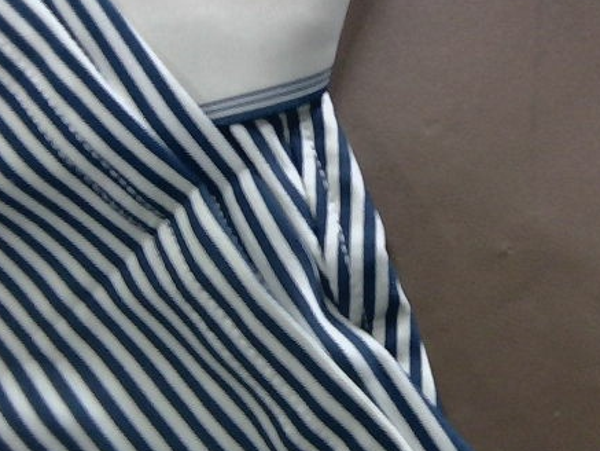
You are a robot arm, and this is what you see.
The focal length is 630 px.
depth of the spot at pixel (x=77, y=83) (centimeters) ... 15.7
the spot at pixel (x=466, y=187) distance to camera (centimeters) ... 15.8
the spot at pixel (x=120, y=219) depth (from camera) (centimeters) ... 16.2
the spot at pixel (x=273, y=325) camera range (centimeters) ... 15.1
the spot at pixel (x=338, y=359) camera range (centimeters) ... 15.0
distance between the spot at pixel (x=338, y=359) and the spot at pixel (x=276, y=356) (centimeters) ... 1.5
